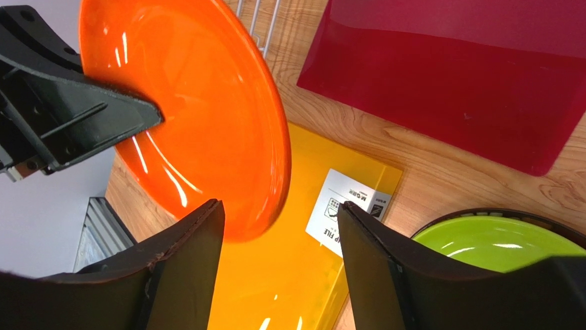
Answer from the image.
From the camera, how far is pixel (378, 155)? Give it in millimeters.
roughly 308 millimeters

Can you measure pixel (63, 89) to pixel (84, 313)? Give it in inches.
roughly 7.4 inches

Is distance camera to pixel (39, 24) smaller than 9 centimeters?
nope

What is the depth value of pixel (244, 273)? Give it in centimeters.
roughly 38.8 centimeters

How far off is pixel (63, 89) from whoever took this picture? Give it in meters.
roughly 0.190 meters

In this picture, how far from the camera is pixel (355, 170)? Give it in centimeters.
roughly 30.1 centimeters

